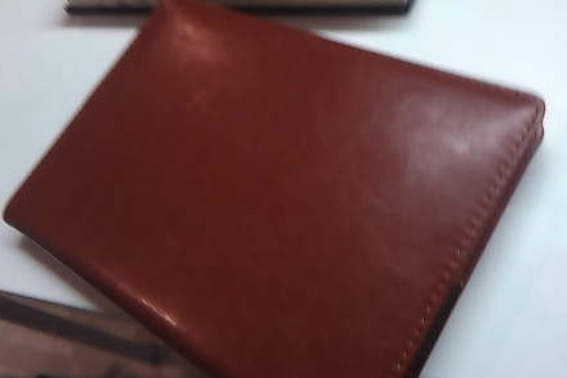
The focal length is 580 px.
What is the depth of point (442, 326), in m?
0.20
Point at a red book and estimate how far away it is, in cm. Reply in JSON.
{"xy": [283, 242], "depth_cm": 22.3}
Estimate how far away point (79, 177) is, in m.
0.28
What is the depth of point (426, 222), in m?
0.20
